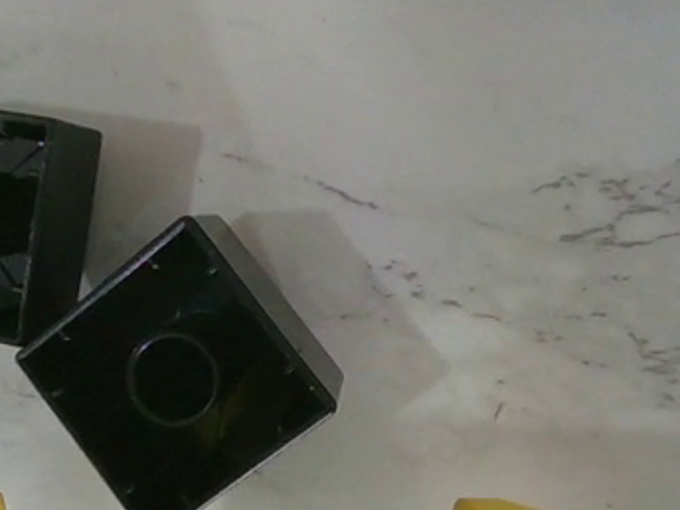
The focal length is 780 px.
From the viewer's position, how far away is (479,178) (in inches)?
4.71

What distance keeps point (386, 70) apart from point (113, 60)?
0.142 feet

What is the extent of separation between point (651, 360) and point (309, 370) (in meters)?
0.053

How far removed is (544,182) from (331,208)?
31 millimetres

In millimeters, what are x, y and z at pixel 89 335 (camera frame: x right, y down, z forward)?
(-33, 11, 100)

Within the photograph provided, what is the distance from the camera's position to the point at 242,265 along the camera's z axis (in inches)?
4.17

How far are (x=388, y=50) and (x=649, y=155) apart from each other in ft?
0.132

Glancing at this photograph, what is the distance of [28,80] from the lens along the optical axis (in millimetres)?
122

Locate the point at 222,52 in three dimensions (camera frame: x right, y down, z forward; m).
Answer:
(-0.019, -0.032, 0.120)

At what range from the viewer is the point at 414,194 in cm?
12.0

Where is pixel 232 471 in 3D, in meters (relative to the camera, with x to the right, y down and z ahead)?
(-0.014, 0.028, 0.101)

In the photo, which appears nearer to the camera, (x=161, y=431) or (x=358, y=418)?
(x=161, y=431)

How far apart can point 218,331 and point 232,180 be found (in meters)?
0.031

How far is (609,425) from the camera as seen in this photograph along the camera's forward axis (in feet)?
0.397

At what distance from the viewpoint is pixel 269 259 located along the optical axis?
4.80 inches

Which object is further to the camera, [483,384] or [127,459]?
[483,384]

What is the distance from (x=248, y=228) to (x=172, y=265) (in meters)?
0.025

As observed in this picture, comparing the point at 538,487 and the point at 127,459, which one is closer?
the point at 127,459

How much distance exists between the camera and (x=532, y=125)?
0.119m

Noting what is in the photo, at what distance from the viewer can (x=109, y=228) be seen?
12.3 cm

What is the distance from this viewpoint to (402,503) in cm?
12.3
